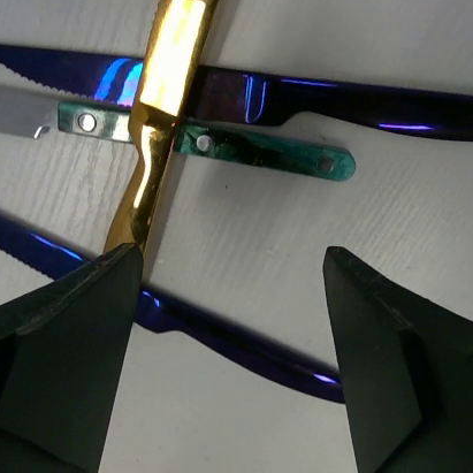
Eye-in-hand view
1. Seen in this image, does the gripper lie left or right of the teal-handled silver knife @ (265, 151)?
Left
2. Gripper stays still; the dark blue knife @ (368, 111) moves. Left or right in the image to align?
Left
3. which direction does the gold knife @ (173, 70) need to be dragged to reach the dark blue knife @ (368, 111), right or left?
Right
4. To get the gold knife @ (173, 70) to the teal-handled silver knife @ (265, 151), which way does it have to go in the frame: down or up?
Down
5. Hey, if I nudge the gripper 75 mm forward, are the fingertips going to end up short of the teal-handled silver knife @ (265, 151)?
No
